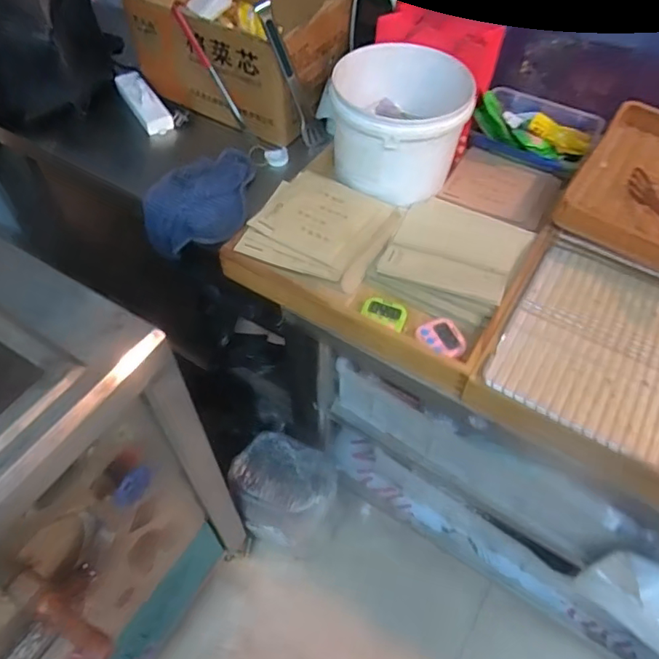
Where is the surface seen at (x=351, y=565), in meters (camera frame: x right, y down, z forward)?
(0.054, 0.571, 1.331)

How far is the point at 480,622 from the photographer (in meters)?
1.26

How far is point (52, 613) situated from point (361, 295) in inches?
22.50

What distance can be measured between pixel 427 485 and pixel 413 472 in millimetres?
44

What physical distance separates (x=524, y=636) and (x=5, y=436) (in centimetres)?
119.3

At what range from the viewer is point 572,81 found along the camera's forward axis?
42.50 inches

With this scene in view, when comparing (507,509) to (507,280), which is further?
(507,509)

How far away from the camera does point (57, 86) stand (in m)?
1.06

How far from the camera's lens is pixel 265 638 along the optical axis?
4.225 ft

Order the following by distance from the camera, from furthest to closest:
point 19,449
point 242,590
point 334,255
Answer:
point 242,590 > point 334,255 > point 19,449

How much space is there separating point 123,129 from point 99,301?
654mm

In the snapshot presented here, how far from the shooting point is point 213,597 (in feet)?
4.26

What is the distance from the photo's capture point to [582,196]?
87.8 centimetres

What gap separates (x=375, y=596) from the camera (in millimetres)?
1297

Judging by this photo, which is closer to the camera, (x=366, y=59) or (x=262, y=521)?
(x=366, y=59)

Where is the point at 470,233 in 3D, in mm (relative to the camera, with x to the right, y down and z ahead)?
(226, -154, 879)

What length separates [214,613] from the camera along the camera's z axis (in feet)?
4.23

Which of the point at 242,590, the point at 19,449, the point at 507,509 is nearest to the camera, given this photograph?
the point at 19,449

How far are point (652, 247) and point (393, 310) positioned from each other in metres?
0.40

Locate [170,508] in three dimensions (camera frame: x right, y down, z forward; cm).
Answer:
(-25.6, 28.9, 88.5)

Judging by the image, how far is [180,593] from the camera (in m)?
1.12

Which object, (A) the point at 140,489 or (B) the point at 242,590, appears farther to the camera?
(B) the point at 242,590

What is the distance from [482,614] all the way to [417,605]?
0.503 feet
